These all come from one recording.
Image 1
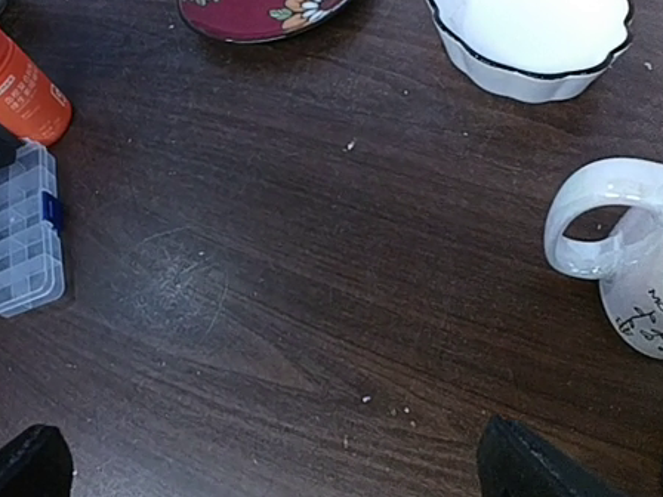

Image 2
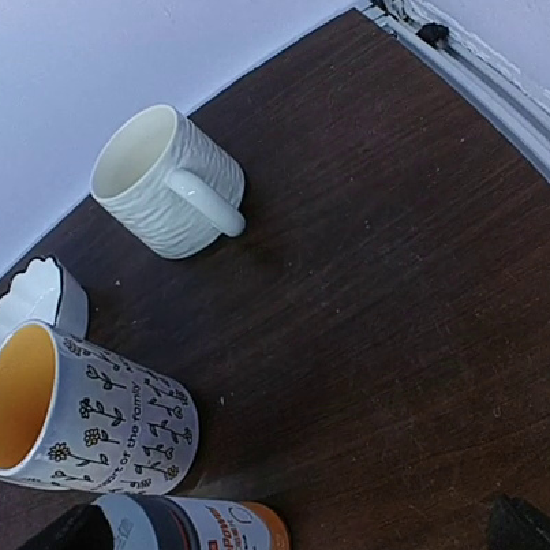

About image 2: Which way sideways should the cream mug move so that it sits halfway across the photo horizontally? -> right
